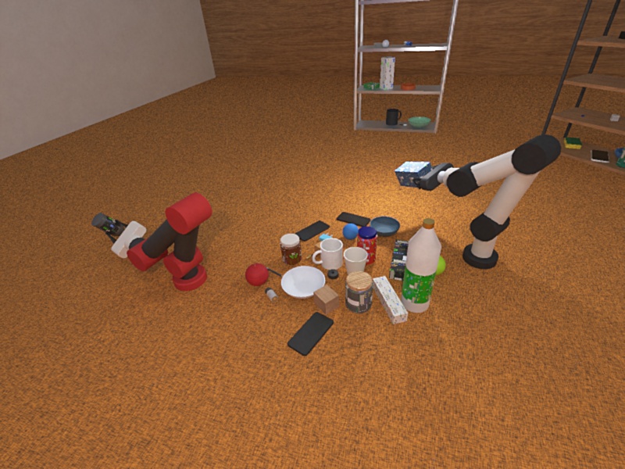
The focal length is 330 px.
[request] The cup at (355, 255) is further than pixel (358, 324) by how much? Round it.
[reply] Roughly 19 centimeters
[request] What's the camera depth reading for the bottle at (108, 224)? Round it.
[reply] Roughly 127 centimeters
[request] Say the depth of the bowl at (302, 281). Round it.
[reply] Roughly 116 centimeters
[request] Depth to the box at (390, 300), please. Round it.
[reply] Roughly 102 centimeters
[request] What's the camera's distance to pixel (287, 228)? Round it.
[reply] Roughly 145 centimeters
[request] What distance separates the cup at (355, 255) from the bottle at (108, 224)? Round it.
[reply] Roughly 95 centimeters
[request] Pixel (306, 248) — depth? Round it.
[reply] Roughly 132 centimeters
